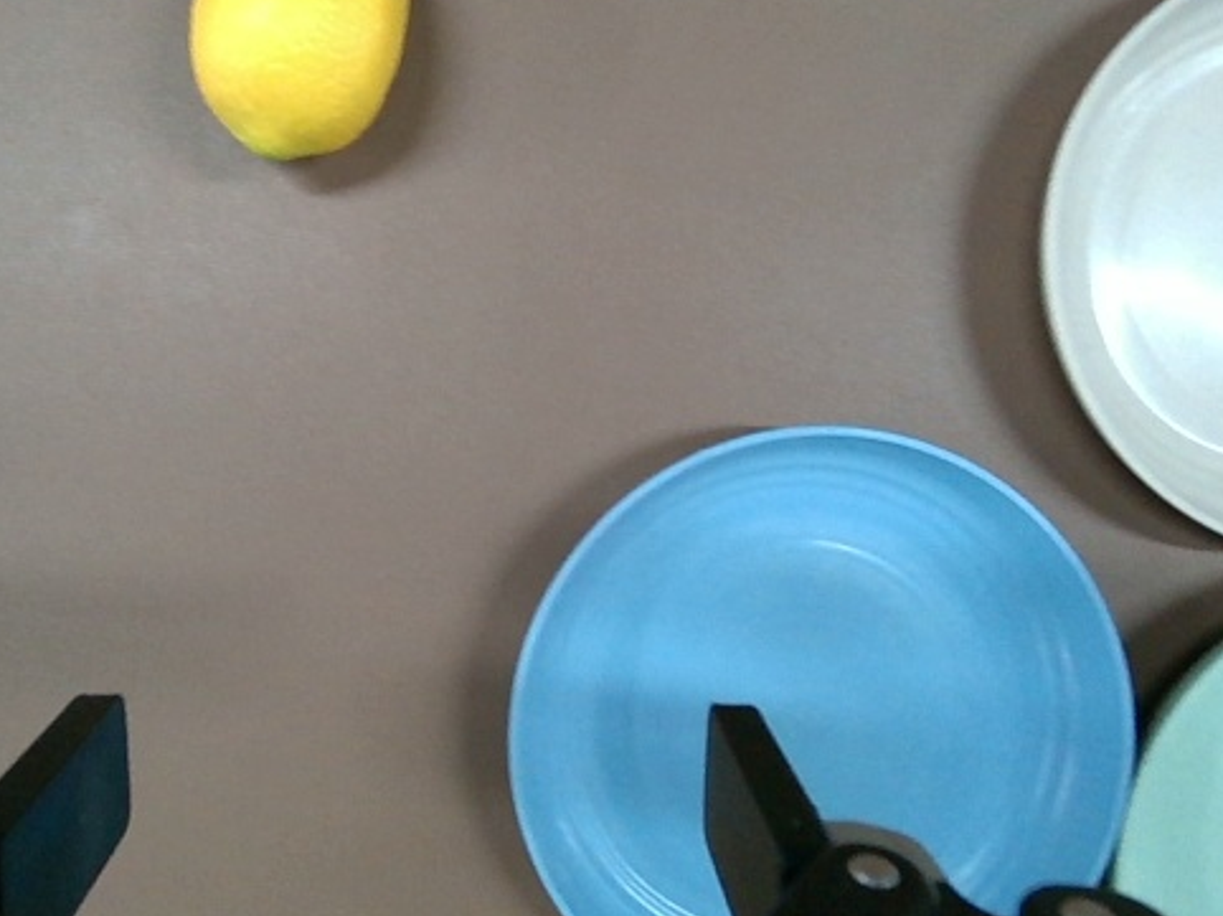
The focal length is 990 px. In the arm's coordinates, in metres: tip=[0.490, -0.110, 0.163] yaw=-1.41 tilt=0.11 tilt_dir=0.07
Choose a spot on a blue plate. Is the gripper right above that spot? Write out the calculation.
Blue plate: at (830, 699)
Where the gripper would land: (446, 575)
Offset right in the picture ≈ 0.128 m
Offset up in the picture ≈ -0.043 m
Picture right, in the arm's axes = (cos(yaw), sin(yaw)) = (cos(-1.41), sin(-1.41)) = (0.160, -0.987)
Picture up, in the arm's axes = (-sin(yaw), cos(yaw)) = (0.987, 0.160)
Move = offset right × picture right + offset up × picture up = 0.128 × (0.160, -0.987) + (-0.043) × (0.987, 0.160) = (-0.022, -0.133) m
New position = tip + move = (0.490, -0.110) + (-0.022, -0.133) = (0.468, -0.243) m
Distance to move = √((-0.022)² + (-0.133)²) = 0.135 m
Lined up (within 0.02 m)? 0.135 ≥ 0.02, so no
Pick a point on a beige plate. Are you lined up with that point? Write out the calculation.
Beige plate: at (1183, 267)
Where the gripper would land: (446, 575)
Offset right in the picture ≈ 0.245 m
Offset up in the picture ≈ 0.097 m
Picture right, in the arm's axes = (cos(yaw), sin(yaw)) = (cos(-1.41), sin(-1.41)) = (0.160, -0.987)
Picture up, in the arm's axes = (-sin(yaw), cos(yaw)) = (0.987, 0.160)
Move = offset right × picture right + offset up × picture up = 0.245 × (0.160, -0.987) + 0.097 × (0.987, 0.160) = (0.135, -0.226) m
New position = tip + move = (0.490, -0.110) + (0.135, -0.226) = (0.625, -0.336) m
Distance to move = √(0.135² + (-0.226)²) = 0.263 m
Lined up (within 0.02 m)? 0.263 ≥ 0.02, so no
